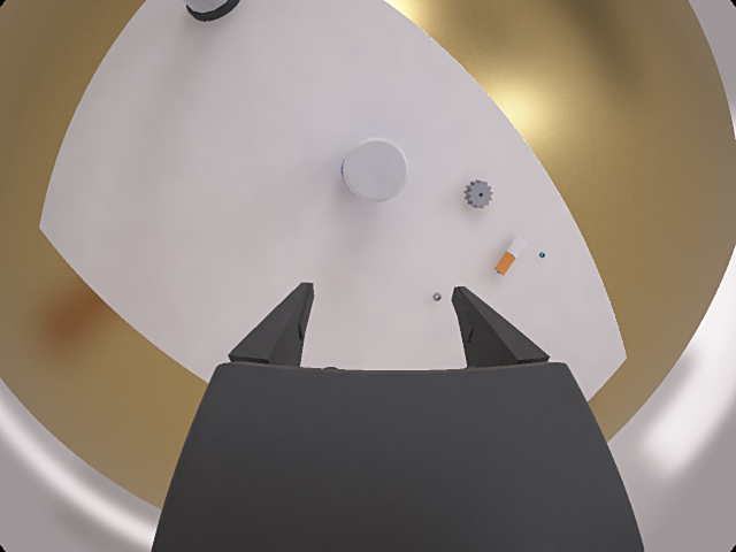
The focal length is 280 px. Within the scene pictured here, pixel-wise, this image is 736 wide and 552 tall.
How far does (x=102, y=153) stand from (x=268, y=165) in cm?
32.3

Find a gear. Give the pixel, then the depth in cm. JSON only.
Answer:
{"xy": [478, 193], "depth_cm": 38.7}

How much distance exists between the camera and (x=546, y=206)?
0.42m

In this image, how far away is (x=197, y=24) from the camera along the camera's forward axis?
0.25 meters

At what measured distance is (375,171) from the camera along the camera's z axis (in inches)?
10.32

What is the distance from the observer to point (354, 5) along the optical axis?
27.7cm

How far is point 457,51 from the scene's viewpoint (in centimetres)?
86.8

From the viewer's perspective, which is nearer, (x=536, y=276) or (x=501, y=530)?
(x=501, y=530)

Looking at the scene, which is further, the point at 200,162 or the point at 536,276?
the point at 536,276

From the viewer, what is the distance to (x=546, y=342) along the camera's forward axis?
1.766 ft

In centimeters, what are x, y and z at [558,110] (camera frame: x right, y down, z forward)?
(91.5, -79.3, 98.3)

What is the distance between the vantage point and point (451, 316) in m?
0.48

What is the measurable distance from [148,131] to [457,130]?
47.3cm

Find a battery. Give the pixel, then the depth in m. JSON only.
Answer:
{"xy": [510, 255], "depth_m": 0.427}

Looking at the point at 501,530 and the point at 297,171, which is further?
the point at 297,171

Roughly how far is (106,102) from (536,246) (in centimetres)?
80.5

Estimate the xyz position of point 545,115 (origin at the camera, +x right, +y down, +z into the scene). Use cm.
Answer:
(82.8, -74.8, 99.1)

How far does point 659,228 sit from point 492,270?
7.188ft

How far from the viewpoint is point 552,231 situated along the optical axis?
0.44m
